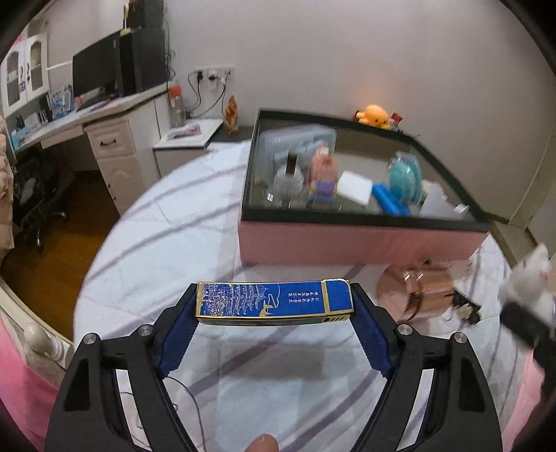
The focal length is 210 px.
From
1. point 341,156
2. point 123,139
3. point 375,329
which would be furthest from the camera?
point 123,139

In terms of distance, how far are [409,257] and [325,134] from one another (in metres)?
0.158

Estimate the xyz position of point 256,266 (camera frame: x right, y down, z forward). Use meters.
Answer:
(-0.013, 0.030, 0.169)

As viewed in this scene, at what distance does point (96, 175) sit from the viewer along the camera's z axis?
150.5cm

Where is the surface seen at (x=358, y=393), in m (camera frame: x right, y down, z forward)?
(0.056, 0.108, 0.101)

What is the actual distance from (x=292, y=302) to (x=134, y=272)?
0.447ft

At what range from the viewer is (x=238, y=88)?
3.452ft

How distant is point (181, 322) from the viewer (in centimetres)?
8.1

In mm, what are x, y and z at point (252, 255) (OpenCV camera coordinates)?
(-15, 20, 163)

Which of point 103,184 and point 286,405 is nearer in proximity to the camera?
point 286,405

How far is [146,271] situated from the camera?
0.501 feet

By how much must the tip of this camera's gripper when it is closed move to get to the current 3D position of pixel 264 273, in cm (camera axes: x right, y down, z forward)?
(-0.7, 0.0, 3.5)

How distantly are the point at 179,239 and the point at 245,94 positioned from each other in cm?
120.8

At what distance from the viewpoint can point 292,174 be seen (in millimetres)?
162

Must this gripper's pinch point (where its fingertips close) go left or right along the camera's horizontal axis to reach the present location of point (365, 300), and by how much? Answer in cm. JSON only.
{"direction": "right", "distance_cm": 4.4}

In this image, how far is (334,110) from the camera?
1118 millimetres

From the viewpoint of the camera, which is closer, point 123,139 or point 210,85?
point 123,139

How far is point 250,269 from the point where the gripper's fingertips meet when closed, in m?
0.041

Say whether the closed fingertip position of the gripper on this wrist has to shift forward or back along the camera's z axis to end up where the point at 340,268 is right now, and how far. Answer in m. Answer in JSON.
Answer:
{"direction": "forward", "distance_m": 0.043}

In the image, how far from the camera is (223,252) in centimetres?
17.6

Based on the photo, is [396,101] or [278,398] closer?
[278,398]

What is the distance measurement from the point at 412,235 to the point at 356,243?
5.2 cm

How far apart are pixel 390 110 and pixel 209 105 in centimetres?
114.0

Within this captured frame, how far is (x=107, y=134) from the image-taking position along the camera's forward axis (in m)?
0.699

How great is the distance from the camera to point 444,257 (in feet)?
0.580

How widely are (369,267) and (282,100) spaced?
122.1 centimetres

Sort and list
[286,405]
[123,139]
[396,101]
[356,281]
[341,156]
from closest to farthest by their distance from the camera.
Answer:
[286,405], [356,281], [341,156], [123,139], [396,101]
